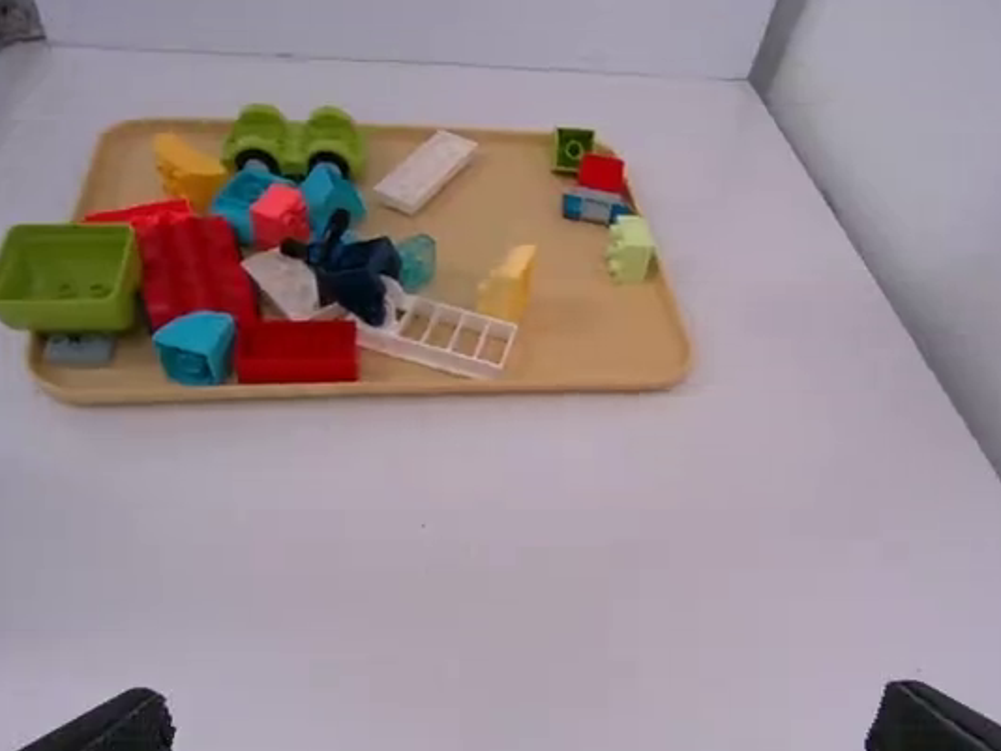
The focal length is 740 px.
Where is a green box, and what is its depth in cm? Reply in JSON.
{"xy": [59, 279], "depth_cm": 40.5}
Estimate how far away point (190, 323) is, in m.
0.386
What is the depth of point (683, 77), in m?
0.706
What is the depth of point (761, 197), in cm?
59.8
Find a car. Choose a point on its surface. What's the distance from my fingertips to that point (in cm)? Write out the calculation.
Where the fingertips would meet: at (526, 727), depth ≈ 9.5 cm
Car: at (263, 139), depth ≈ 50.4 cm
Forward = object depth − fingertip depth = 50.4 − 9.5 = 40.9 cm
Right of the fingertips ≈ -17.9 cm
Down from the fingertips ≈ -25.5 cm
Straight-line distance = √(forward² + right² + down²) = √(40.9² + (-17.9)² + (-25.5)²) = 51.4 cm
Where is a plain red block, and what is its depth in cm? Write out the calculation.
Location: (276, 351)
Opposite edges: (237, 352), (357, 352)
Size in pixels = 357 − 237 = 120 px
Real size ≈ 6.3 cm
Distance = focal length × real size ÷ size in pixels = 740 × 6.3 ÷ 120 = 38.9 cm
